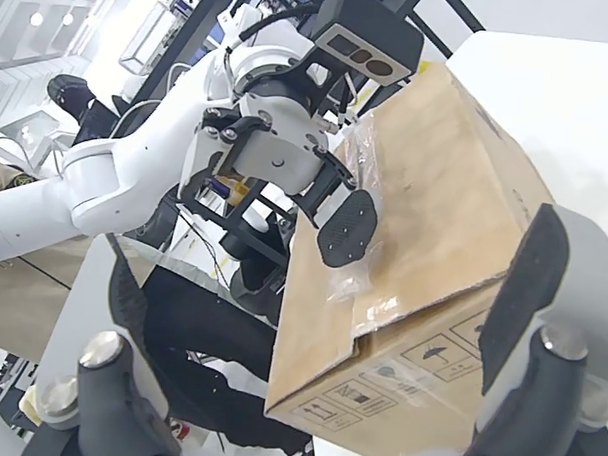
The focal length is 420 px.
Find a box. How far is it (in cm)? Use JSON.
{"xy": [380, 372], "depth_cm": 27.8}
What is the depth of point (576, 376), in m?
0.066
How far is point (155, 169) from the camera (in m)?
0.502
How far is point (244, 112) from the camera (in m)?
0.283
